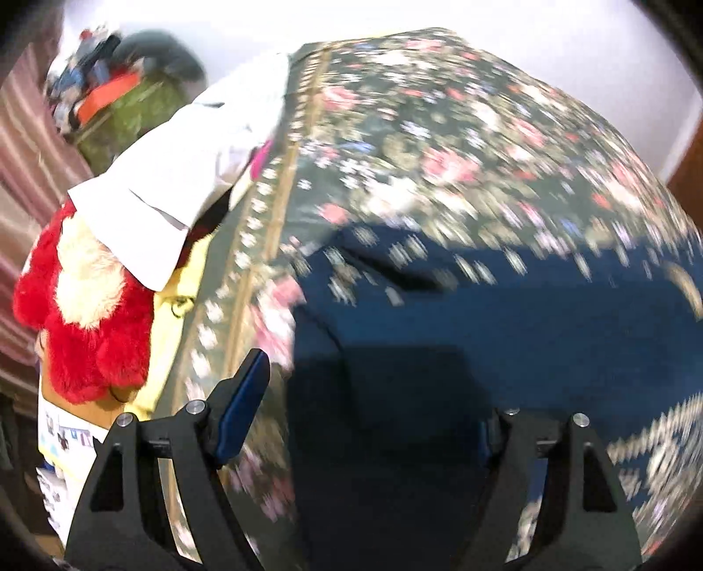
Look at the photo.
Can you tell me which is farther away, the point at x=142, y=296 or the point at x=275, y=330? the point at x=142, y=296
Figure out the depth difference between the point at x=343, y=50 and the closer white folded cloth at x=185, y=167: roughly 8.5 cm
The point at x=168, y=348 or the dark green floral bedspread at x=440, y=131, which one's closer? the point at x=168, y=348
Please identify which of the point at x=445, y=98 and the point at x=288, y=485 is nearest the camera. the point at x=288, y=485
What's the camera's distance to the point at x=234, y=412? roughly 7.2 cm
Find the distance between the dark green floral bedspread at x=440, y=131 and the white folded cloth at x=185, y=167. roughly 28.7 cm
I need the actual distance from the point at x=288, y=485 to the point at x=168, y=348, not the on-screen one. roughly 17.2 cm
